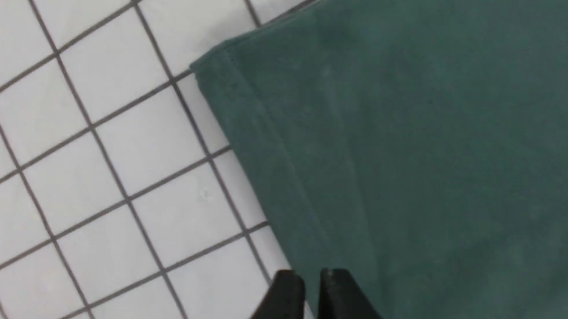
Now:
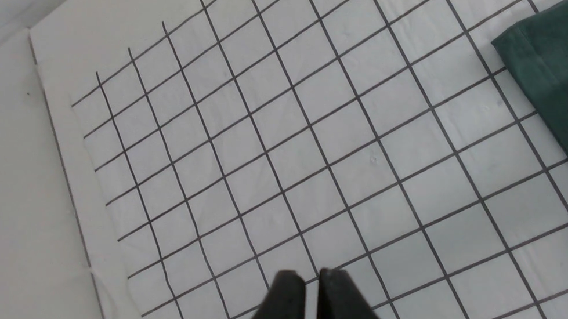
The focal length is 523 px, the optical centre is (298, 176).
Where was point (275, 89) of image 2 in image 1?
[24, 56]
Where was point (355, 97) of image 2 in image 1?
[167, 80]
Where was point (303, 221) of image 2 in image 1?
[92, 291]
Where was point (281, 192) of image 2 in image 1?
[52, 240]
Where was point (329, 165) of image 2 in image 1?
[129, 199]
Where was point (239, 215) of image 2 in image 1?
out of view
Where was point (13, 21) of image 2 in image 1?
out of view
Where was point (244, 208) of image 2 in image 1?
out of view
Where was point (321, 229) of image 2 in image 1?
[123, 306]
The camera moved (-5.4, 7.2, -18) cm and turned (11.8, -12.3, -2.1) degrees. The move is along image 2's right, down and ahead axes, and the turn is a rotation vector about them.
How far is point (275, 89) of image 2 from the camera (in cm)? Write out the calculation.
In image 1: (24, 56)
Lens distortion: small
Corrected for the turn = (24, 56) rotated by (-11.8, 12.3, 2.1) degrees = (162, 164)
Parallax in x = 162 - 275 = -113 px
Pixels from centre = 162 - 298 = -136 px
Depth = (focal length × move right - pixels from centre × move ahead) / parallax = (523 × (-5.4) - (-136) × (-18)) / (-113) = (-2824.2 - 2448) / (-113) = -5272.2 / (-113) = 46.7 cm
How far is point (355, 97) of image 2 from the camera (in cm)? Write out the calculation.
In image 1: (167, 80)
Lens distortion: small
Corrected for the turn = (167, 80) rotated by (-11.8, 12.3, 2.1) degrees = (285, 188)
Parallax in y = 188 - 97 = 91 px
Pixels from centre = 188 - 176 = 12 px
Depth = (focal length × move down - pixels from centre × move ahead) / parallax = (523 × 7.2 - 12 × (-18)) / 91 = (3765.6 - (-216)) / 91 = 3981.6 / 91 = 43.8 cm
